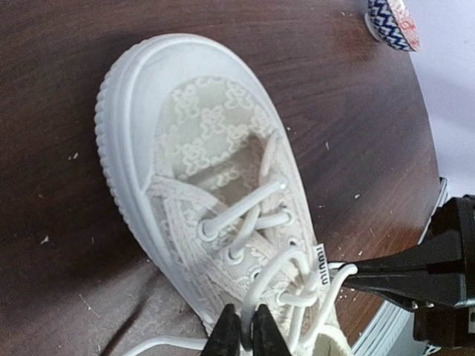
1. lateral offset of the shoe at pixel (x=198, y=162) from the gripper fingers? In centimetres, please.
2.3 cm to the left
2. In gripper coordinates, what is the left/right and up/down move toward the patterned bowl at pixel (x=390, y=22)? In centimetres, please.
18.5 cm to the right and 18.1 cm up
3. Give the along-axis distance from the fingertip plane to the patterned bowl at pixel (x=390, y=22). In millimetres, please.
242 mm
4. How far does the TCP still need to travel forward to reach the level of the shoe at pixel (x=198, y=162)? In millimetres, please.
46 mm
